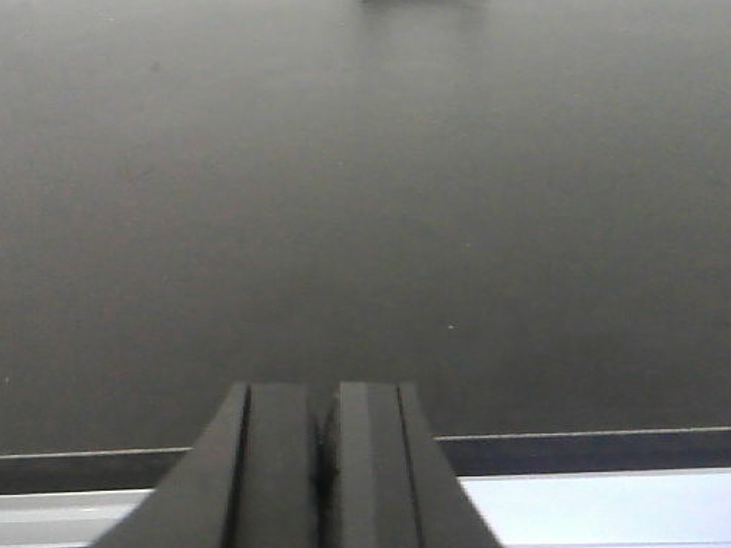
Please tell me the depth of the black bench at pixel (316, 226) as seen from the camera.
The distance between the lens and the black bench at pixel (316, 226) is 39.7 cm.
Is it the spot at pixel (409, 474) or the spot at pixel (175, 445) that's farther from the camera?
Of the pair the spot at pixel (409, 474) and the spot at pixel (175, 445), the one farther out is the spot at pixel (175, 445).
Need depth of the spot at pixel (322, 92) from the camera.
From where the picture was taken, the spot at pixel (322, 92) is about 55.3 cm away.
